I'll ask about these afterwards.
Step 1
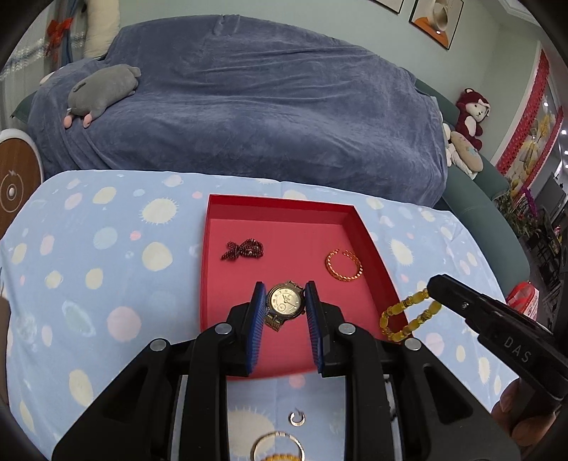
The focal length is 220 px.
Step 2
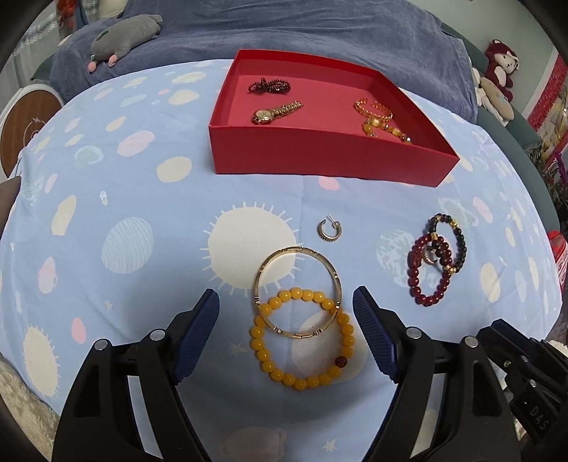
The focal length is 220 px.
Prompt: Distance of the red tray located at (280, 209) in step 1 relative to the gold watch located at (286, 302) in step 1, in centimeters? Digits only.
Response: 23.4

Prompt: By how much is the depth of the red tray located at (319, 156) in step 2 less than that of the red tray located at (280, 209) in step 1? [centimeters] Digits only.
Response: 17.9

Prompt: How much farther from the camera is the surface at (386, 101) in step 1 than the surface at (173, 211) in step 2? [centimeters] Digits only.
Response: 91.1

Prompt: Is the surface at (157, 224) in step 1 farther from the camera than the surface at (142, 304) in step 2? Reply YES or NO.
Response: YES

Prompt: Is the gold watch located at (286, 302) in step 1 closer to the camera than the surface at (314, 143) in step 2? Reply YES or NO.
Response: YES

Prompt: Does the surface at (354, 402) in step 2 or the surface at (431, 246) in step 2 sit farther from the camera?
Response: surface at (431, 246) in step 2

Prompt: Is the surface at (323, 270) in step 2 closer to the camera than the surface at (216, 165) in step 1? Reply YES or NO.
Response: YES

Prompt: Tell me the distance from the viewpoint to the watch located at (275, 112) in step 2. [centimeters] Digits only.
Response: 22.2

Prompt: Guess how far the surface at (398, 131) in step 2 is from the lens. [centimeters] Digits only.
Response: 24.3

